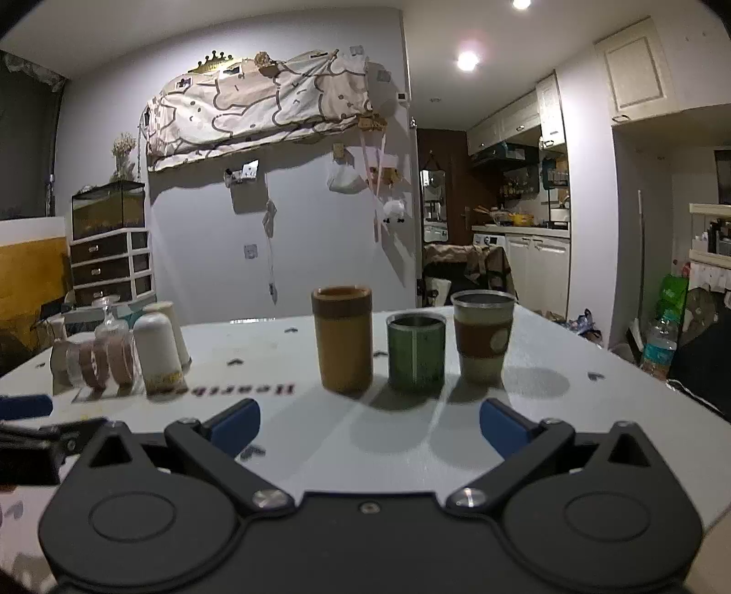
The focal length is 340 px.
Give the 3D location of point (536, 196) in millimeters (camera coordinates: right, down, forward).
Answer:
(1509, -1119, 2746)

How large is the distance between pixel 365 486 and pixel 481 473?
3.81 inches

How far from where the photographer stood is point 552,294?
2.050m

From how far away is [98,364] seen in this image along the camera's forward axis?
377 mm

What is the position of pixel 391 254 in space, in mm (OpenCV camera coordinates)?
(75, -251, 1343)

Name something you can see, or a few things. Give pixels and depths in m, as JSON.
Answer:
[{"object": "green cup", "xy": [416, 351], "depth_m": 0.383}, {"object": "sleeved cup", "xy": [483, 336], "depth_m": 0.385}, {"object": "tan cup", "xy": [343, 341], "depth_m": 0.394}]

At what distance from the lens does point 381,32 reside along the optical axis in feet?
3.563

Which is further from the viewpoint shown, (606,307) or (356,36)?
(606,307)

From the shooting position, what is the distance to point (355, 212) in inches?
50.67

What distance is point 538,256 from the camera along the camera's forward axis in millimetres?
2168

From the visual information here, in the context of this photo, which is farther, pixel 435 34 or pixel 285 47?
pixel 435 34

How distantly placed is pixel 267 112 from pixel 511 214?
2367 millimetres

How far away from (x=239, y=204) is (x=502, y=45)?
5.467ft

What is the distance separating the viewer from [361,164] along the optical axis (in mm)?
1233

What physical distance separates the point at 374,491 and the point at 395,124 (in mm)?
1321

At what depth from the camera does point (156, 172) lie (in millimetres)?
1131

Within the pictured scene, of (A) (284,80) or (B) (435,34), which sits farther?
(B) (435,34)

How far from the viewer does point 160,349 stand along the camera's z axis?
0.404 m
